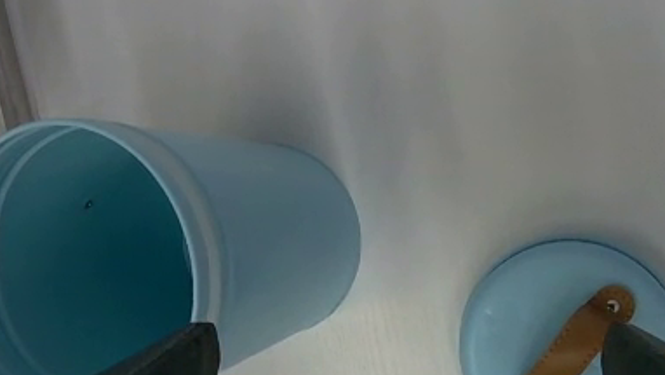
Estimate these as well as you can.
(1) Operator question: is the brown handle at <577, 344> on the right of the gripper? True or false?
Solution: true
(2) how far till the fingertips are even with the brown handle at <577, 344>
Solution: around 8.1cm
